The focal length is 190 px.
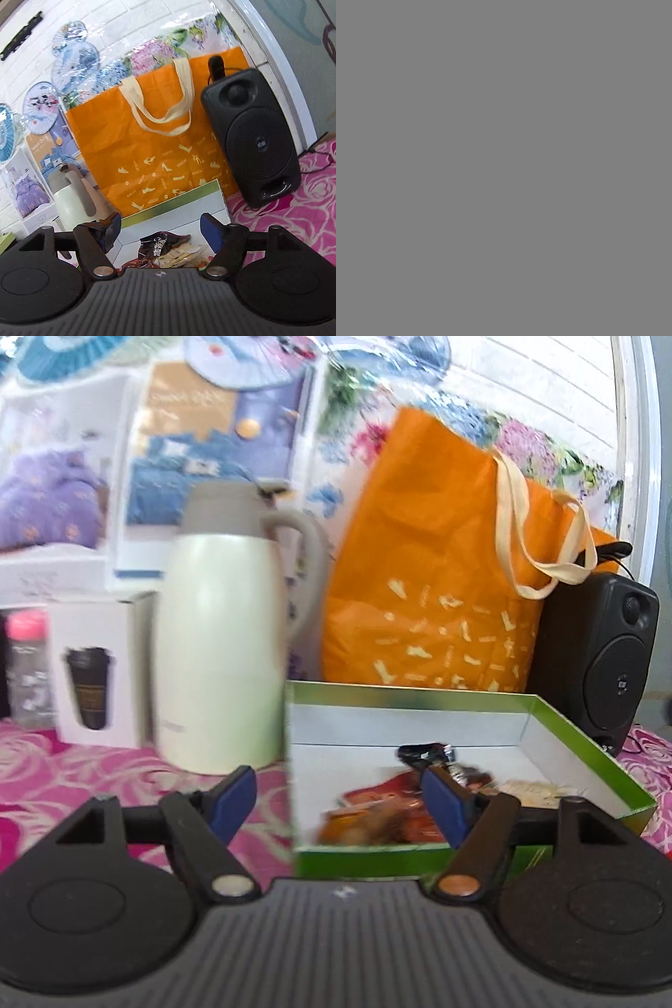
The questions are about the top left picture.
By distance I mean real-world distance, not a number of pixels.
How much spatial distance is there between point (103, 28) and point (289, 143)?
52.2cm

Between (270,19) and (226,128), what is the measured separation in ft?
1.188

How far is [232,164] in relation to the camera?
11.90 inches

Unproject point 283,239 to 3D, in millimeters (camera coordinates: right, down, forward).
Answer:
(54, 33, 74)

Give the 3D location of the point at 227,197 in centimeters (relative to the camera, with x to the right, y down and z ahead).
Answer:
(13.4, 6.7, 41.7)

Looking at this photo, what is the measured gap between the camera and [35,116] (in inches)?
18.77

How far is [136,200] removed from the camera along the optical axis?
41.7cm

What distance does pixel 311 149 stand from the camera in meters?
0.369

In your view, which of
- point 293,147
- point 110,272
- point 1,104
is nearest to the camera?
point 110,272

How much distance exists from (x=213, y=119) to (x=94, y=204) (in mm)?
300

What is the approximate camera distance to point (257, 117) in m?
0.273

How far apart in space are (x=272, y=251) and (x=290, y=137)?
0.277 metres

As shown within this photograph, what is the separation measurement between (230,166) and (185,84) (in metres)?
0.164

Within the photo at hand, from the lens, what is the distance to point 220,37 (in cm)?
37.2

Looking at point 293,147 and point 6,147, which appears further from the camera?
point 6,147

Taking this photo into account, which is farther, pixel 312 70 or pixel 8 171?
pixel 8 171

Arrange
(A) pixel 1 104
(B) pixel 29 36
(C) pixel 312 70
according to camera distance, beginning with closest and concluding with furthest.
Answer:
(C) pixel 312 70 < (B) pixel 29 36 < (A) pixel 1 104

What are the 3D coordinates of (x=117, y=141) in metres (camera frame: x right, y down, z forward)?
(-0.106, -0.056, 0.395)

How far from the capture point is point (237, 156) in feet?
0.972

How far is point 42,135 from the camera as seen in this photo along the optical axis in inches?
19.24

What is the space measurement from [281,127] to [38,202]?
0.714 meters

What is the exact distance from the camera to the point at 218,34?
1.214 ft

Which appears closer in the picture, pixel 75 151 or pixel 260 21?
pixel 260 21
